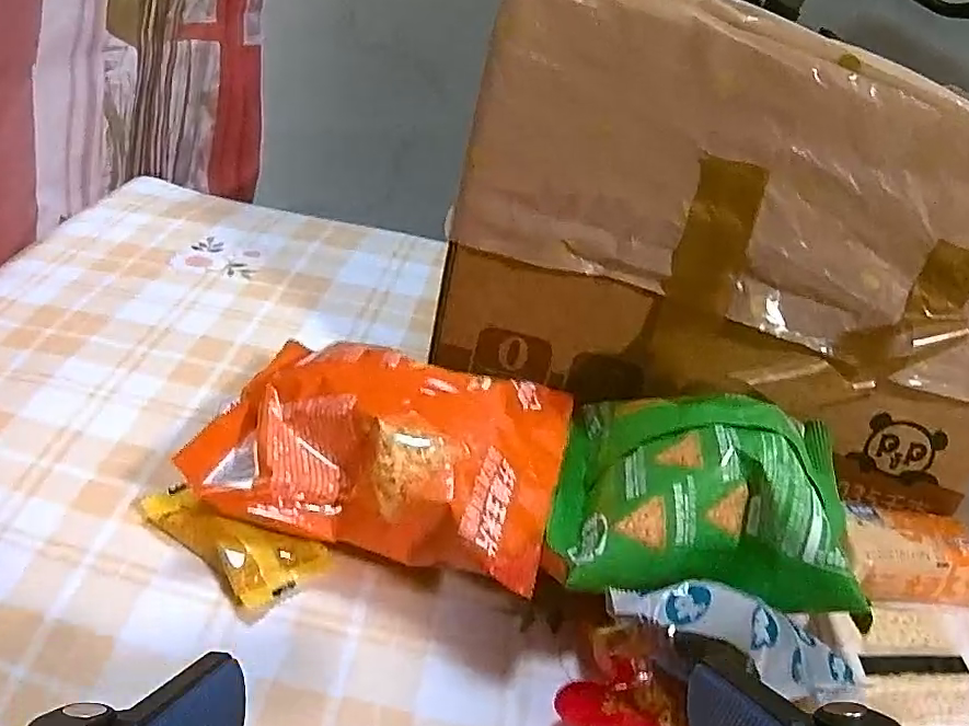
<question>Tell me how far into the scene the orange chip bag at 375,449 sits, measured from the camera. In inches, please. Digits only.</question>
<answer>11.2</answer>
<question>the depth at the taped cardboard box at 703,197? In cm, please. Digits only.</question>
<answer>31.7</answer>
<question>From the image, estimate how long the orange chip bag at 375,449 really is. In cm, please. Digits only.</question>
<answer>13.0</answer>
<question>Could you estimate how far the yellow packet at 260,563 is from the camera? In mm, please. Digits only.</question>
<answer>287</answer>
